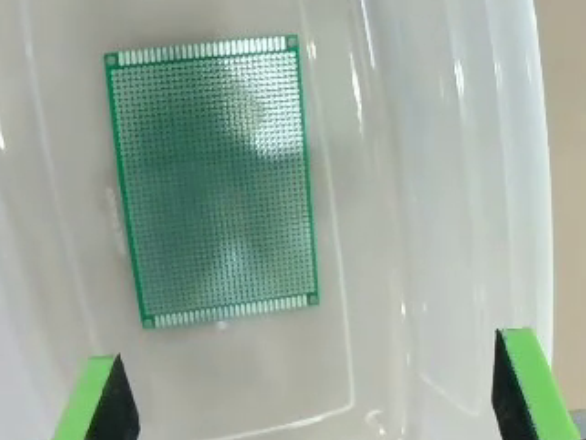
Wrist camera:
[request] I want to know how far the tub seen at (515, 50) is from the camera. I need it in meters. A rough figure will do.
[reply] 0.19 meters.
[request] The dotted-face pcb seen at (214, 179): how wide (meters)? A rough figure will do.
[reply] 0.08 meters.
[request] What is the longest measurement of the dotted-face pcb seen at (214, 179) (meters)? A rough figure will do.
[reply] 0.12 meters.
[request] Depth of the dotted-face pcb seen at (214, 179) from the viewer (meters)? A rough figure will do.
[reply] 0.28 meters.
